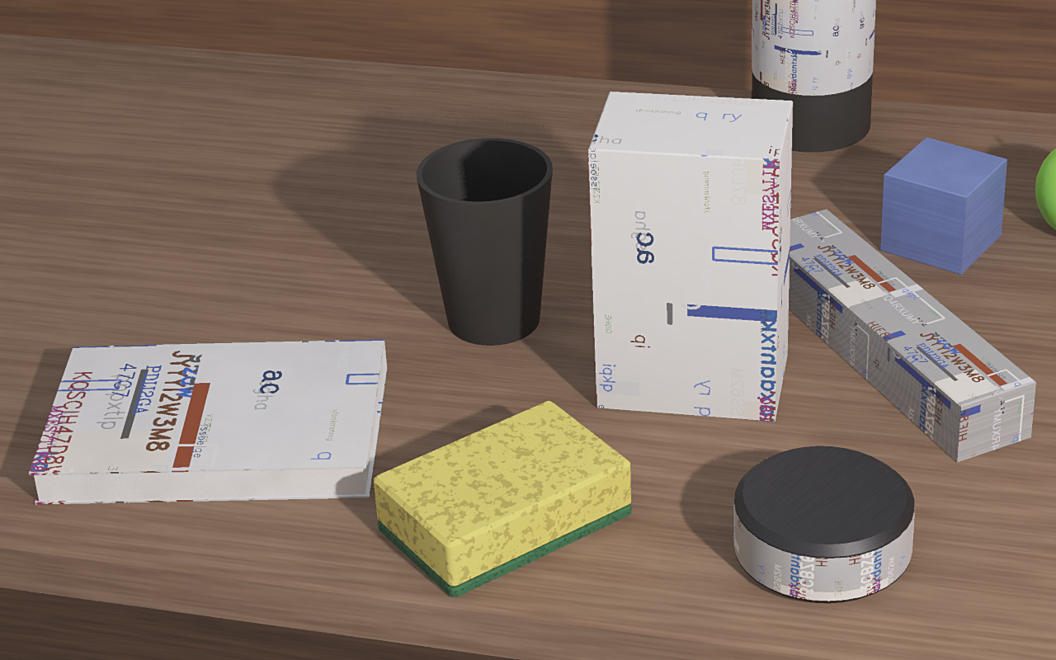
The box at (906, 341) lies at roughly 1178mm from the camera.
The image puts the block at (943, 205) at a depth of 1280mm.
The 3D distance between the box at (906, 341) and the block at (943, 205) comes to 133mm.
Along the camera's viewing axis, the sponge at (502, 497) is 1086mm out.
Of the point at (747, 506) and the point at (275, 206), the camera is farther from the point at (275, 206).
